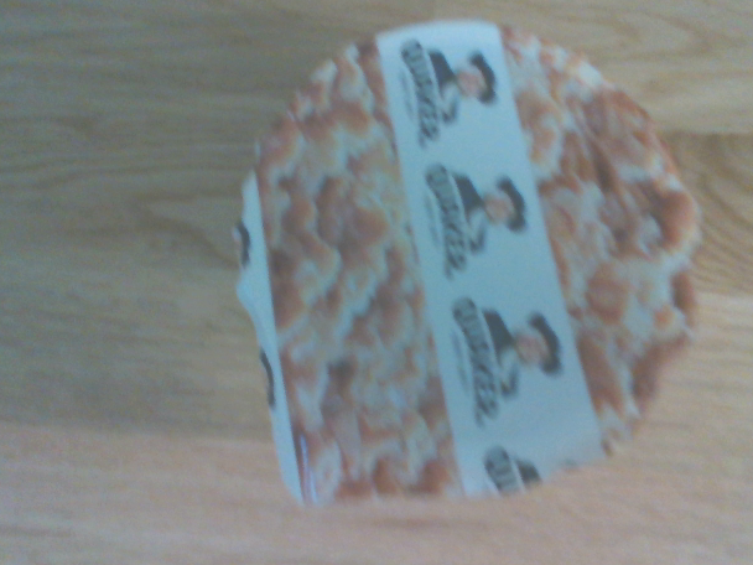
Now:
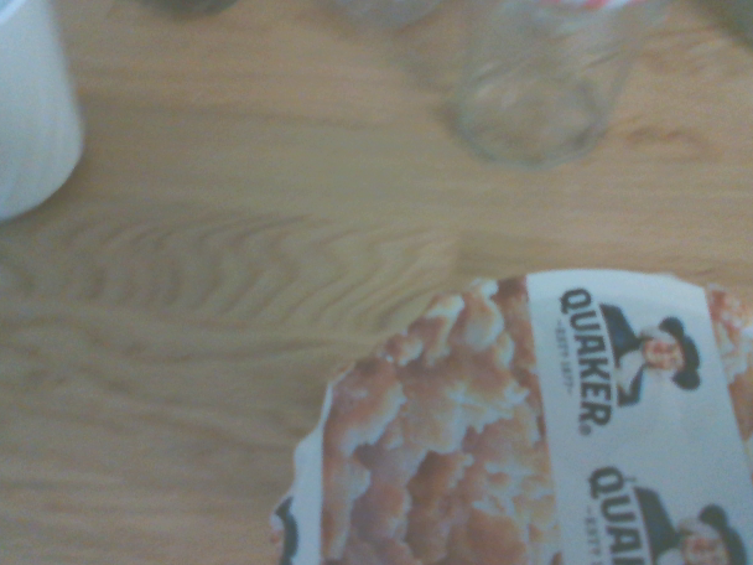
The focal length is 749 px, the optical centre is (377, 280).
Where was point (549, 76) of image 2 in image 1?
out of view
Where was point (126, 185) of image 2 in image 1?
out of view
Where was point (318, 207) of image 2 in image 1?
out of view
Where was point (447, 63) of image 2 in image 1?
out of view
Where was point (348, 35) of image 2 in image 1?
out of view
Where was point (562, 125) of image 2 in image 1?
out of view
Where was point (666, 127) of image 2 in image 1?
out of view
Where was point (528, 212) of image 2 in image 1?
out of view
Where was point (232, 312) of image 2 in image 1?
out of view
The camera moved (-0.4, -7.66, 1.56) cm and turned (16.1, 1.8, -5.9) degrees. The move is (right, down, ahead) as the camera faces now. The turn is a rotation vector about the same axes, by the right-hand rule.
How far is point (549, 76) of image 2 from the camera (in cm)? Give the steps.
Same point in image 1: out of view, so can't triangulate
Estimated depth ≈ 26.7 cm
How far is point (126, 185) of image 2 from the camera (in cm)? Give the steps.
Same point in image 1: out of view, so can't triangulate
Estimated depth ≈ 29.3 cm
